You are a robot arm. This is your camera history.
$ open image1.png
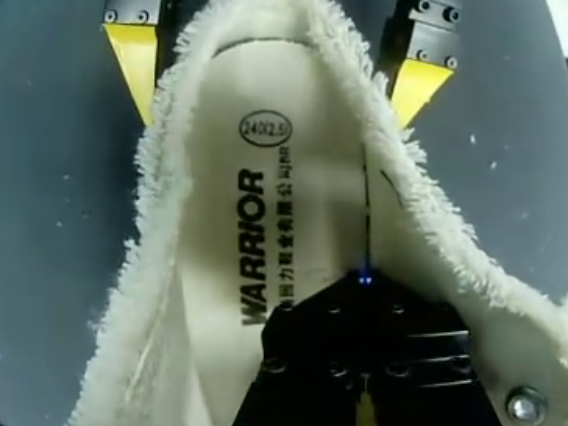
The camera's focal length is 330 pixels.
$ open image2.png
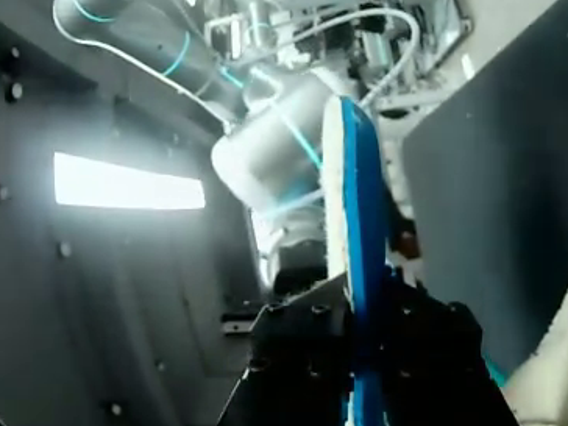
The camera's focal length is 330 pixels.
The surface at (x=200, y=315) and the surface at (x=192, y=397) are 1255 mm apart.
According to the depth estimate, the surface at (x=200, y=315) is 4711 mm from the camera.
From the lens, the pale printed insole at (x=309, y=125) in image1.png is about 104 mm away.
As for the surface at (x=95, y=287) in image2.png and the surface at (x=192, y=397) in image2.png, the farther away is the surface at (x=192, y=397) in image2.png.
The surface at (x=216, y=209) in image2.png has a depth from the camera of 5512 mm.
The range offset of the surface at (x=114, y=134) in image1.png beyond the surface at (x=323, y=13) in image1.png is 32 mm.
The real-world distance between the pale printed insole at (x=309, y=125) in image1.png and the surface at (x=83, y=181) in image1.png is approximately 96 mm.
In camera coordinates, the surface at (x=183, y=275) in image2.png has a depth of 4456 mm.
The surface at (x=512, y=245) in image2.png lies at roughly 264 mm from the camera.
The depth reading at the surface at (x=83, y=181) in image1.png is 119 mm.
